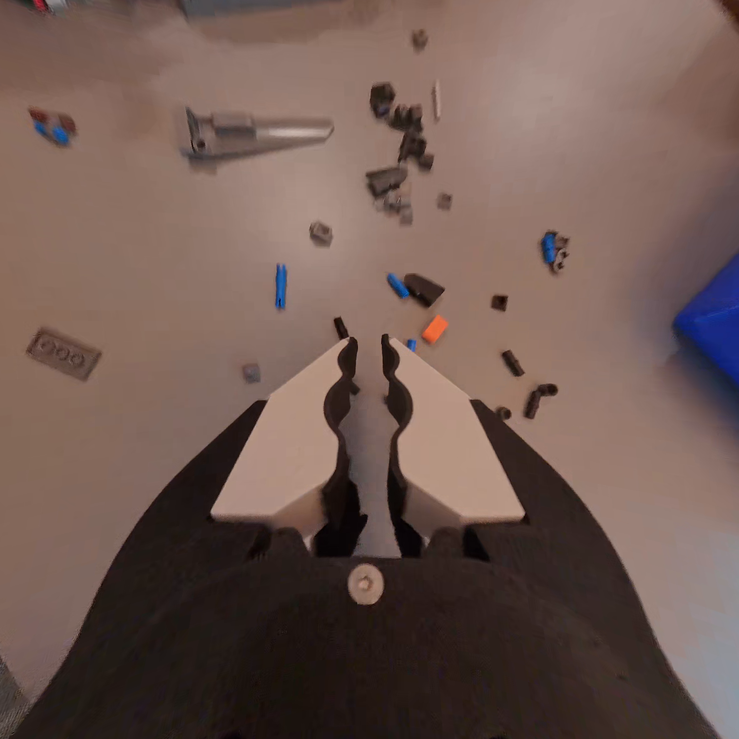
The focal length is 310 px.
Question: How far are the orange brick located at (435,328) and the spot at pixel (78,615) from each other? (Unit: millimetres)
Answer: I get 229 mm.

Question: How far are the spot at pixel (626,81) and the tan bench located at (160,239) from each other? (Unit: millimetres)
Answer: I get 319 mm.

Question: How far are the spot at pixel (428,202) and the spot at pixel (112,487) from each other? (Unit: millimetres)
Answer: I get 235 mm.

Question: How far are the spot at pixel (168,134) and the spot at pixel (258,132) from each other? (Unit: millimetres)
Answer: I get 52 mm.

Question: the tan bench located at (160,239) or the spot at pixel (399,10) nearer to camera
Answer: It's the tan bench located at (160,239).

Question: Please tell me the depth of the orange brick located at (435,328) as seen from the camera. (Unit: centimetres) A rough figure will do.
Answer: Roughly 17 cm from the viewpoint.

